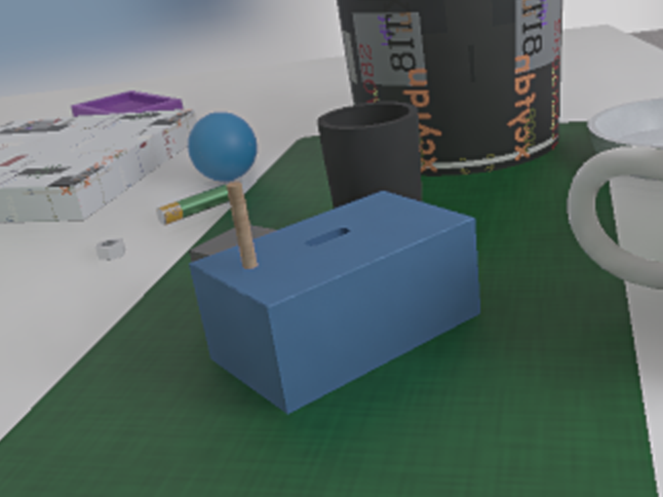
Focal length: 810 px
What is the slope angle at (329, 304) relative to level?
about 90°
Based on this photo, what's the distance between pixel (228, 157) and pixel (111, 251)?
about 4.2 inches
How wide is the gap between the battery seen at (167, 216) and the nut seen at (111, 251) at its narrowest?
about 1.3 inches
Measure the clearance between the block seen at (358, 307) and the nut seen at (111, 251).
about 5.2 inches
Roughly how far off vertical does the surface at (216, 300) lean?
about 0°
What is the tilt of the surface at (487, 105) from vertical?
about 2°
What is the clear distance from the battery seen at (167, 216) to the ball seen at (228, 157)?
about 0.8 inches
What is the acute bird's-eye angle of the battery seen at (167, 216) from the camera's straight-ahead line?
about 53°
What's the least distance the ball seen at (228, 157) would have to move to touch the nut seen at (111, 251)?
about 3.5 inches
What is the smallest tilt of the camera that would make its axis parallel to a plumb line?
about 68°
